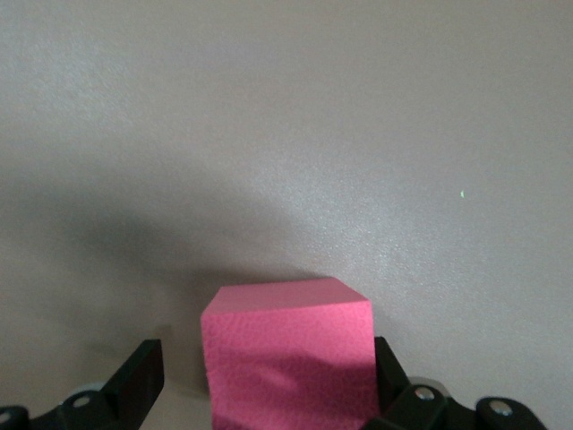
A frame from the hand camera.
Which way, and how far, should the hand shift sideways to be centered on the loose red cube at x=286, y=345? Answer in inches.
0.4 inches right.
